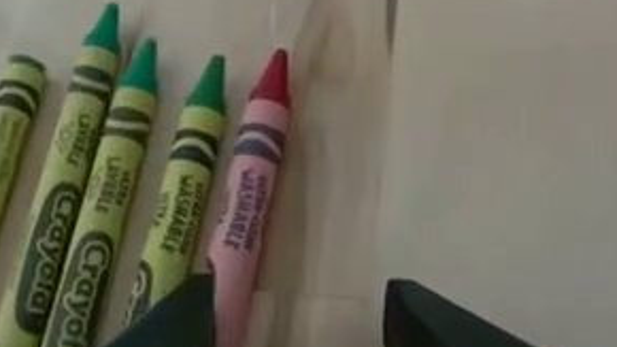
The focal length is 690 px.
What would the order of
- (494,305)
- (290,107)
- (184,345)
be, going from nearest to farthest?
1. (184,345)
2. (494,305)
3. (290,107)

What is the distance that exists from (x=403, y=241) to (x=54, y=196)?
0.214 ft

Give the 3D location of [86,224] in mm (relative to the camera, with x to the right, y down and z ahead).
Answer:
(-41, 9, 124)

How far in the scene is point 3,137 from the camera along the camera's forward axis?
136mm

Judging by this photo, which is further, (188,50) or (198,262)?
(188,50)

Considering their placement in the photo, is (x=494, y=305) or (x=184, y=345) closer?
(x=184, y=345)

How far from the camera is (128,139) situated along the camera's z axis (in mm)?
131

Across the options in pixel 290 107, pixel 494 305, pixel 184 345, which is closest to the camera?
pixel 184 345

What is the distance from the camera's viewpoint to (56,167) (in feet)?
0.425

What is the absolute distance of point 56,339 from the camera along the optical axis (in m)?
0.115

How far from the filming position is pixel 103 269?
0.121 metres

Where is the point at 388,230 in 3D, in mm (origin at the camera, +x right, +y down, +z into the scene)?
(13, 10, 120)

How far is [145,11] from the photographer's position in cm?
15.2

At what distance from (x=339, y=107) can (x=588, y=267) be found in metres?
0.051

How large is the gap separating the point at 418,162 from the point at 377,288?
0.079ft

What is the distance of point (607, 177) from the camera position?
11.8 centimetres

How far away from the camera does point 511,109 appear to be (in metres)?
0.126

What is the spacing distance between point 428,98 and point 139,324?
2.78 inches

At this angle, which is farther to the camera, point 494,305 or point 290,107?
point 290,107

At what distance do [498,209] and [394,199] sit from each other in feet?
0.057

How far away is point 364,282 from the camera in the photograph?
0.383 feet

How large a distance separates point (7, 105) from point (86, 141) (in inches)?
0.84

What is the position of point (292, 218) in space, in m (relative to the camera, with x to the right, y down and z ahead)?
(-0.003, 0.008, 0.124)
